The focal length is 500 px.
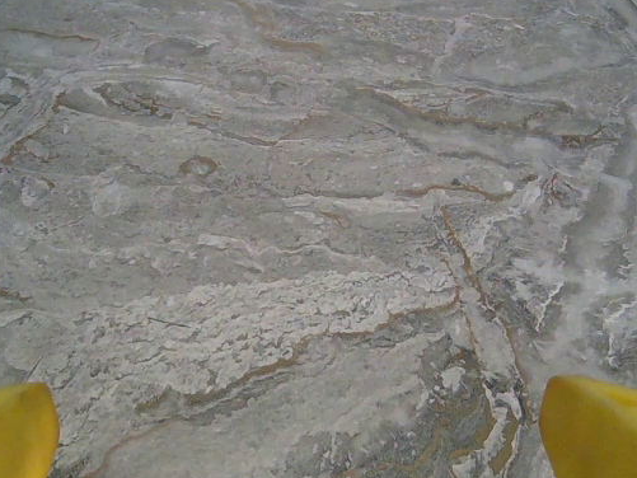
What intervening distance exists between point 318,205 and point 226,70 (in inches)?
3.53

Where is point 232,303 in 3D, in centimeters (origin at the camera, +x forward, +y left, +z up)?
(16.3, 2.8, -2.1)

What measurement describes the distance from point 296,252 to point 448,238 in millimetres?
56

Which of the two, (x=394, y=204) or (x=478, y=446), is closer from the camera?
(x=478, y=446)

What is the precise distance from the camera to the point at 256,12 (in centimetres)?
25.9

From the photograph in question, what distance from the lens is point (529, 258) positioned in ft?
0.60

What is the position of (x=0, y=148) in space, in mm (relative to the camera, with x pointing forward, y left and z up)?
(193, 129, 37)

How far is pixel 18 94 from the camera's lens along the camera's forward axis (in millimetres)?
211

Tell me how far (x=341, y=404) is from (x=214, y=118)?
0.13 m

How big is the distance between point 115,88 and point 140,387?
0.456 ft

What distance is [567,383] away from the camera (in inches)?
3.53

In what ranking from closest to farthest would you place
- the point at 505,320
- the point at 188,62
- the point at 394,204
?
1. the point at 505,320
2. the point at 394,204
3. the point at 188,62

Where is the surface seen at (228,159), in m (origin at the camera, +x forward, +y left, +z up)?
(0.198, 0.036, 0.032)

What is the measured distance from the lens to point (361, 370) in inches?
6.08

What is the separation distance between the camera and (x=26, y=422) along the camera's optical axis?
0.275 ft

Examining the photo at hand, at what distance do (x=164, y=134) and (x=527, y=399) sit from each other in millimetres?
165

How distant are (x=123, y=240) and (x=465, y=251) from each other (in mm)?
123

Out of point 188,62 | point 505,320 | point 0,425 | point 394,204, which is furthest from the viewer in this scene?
point 188,62

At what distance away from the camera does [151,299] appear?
0.530 feet

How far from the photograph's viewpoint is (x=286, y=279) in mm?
170

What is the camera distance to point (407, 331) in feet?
0.53

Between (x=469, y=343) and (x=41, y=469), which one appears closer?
(x=41, y=469)

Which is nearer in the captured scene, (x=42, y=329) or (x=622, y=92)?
(x=42, y=329)
